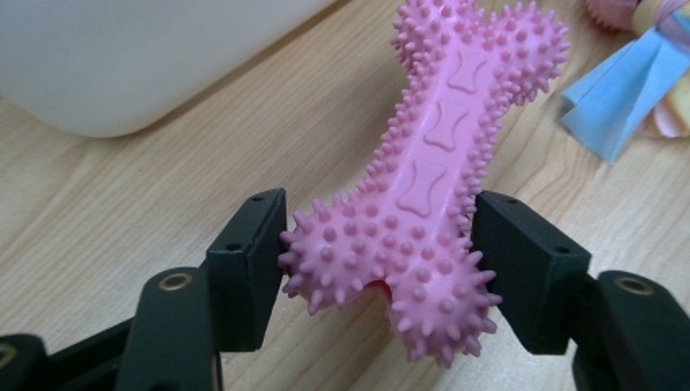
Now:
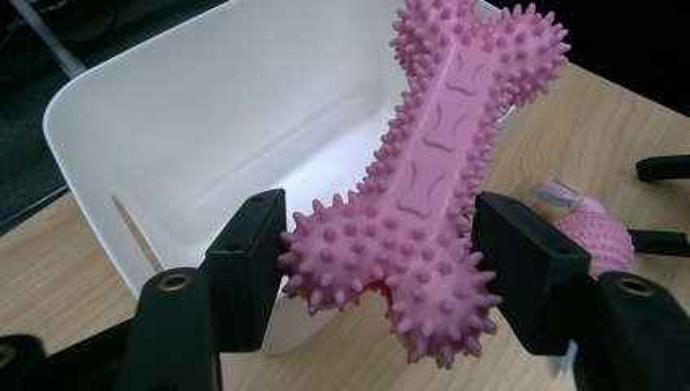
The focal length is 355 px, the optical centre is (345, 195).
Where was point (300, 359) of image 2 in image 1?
[157, 159]
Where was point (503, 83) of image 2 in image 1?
moved
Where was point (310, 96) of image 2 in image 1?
out of view
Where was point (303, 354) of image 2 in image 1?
[163, 152]
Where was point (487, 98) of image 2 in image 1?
moved
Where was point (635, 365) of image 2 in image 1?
on the gripper
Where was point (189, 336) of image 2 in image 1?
on the gripper
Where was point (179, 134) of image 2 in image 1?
out of view
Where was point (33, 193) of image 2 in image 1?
out of view
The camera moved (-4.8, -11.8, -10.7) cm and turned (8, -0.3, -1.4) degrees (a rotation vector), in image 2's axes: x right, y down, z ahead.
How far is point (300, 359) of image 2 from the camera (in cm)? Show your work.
In image 1: (157, 159)
Lens distortion: small
Without the rotation = (157, 159) rotated by (-8, 0.3, 1.4) degrees = (161, 204)
Disparity in y = 204 - 359 = -155 px
Pixels from centre = 204 - 195 = 9 px
Depth = (focal length · move down - pixels from centre · move ahead) / disparity = (355 · (-11.8) - 9 · (-10.7)) / (-155) = (-4189 - (-96.3)) / (-155) = -4092.7 / (-155) = 26.4 cm
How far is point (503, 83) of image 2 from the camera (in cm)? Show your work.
In image 1: it moved, so can't triangulate
Estimated depth ≈ 9.2 cm
